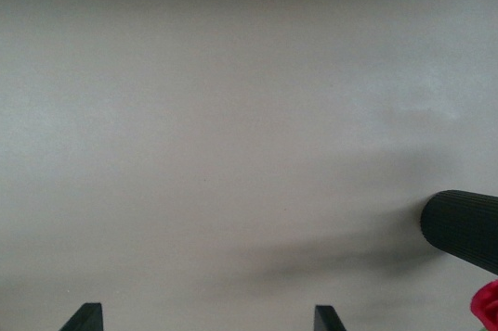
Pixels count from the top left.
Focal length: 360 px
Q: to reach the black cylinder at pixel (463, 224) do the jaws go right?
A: Yep
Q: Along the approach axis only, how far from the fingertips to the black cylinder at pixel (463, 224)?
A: It's 11.6in.
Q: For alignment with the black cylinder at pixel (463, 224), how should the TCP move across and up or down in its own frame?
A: Go 12.1in right and 1.2in down.
